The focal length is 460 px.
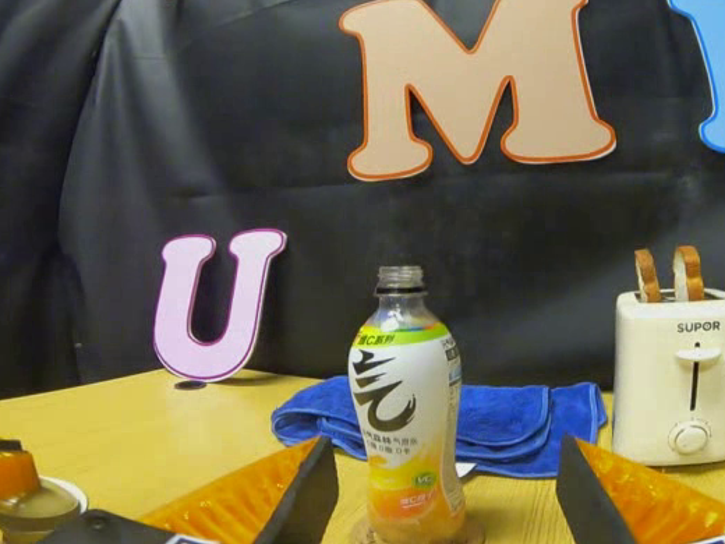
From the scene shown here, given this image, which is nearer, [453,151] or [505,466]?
[505,466]

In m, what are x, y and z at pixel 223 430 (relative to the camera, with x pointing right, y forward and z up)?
(-0.166, 0.467, -0.202)

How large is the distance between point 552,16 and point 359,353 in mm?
610

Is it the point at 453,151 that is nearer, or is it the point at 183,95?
the point at 453,151

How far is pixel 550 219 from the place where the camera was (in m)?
0.550

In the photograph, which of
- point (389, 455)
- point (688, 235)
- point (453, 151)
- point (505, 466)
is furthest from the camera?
point (453, 151)

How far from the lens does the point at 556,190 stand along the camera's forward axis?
54.2 centimetres

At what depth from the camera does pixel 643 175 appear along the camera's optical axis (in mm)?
486

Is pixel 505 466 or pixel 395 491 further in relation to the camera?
pixel 505 466

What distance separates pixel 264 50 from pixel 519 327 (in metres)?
0.680

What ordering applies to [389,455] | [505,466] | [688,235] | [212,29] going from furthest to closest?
[212,29], [688,235], [505,466], [389,455]

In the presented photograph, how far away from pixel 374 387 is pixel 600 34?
61.2 cm

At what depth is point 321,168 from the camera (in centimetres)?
66.4

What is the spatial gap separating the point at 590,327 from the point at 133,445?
0.588 metres

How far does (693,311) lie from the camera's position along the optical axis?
0.262m

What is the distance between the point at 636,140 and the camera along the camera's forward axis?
1.586 ft

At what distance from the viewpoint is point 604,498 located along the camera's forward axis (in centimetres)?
9.2

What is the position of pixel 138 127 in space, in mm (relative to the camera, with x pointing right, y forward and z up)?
(-474, 789, 317)

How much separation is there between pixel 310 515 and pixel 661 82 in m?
0.651

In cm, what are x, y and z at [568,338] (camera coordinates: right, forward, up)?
(27.5, 55.2, -10.6)

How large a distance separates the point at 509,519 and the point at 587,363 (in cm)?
34.5

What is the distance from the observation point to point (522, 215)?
56.6cm

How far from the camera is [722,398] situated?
0.249 m
